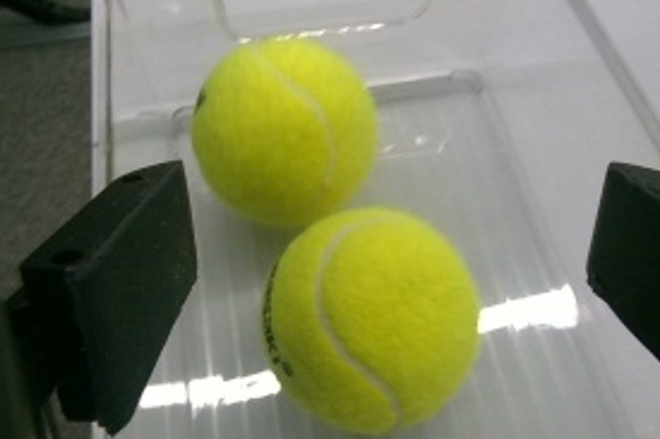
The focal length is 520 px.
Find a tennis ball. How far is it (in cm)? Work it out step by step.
Location: (373, 305)
Edges: (372, 209), (372, 433)
Size in the image = 433 - 209 = 224 px
Physical size ≈ 6.3 cm
Depth = focal length × physical size / size in the image = 520 × 6.3 / 224 = 14.6 cm
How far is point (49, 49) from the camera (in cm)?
117.5
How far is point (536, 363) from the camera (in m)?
0.191
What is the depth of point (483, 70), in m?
0.258
